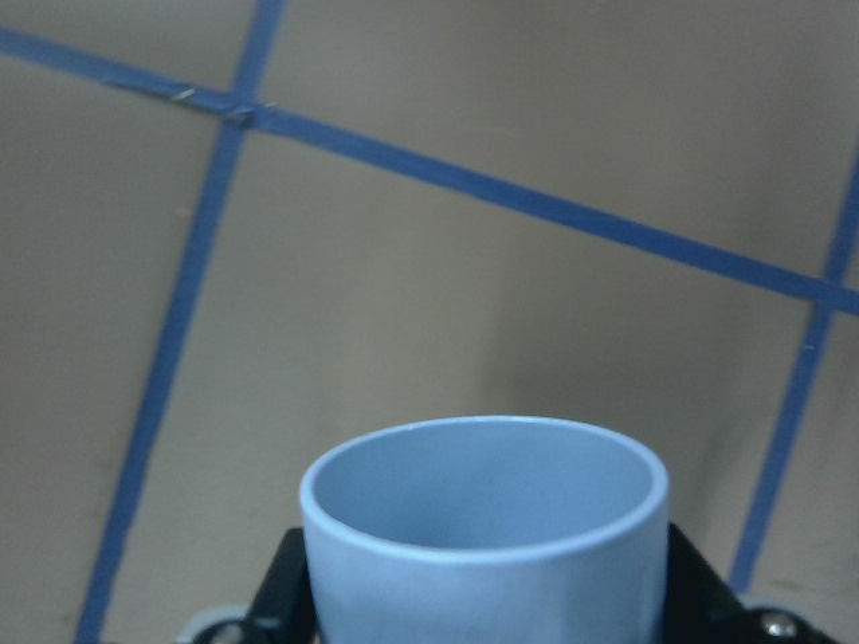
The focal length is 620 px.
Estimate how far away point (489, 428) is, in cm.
17.7
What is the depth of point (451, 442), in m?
0.176
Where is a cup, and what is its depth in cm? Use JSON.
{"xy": [483, 535], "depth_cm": 17.1}
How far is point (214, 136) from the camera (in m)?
0.238
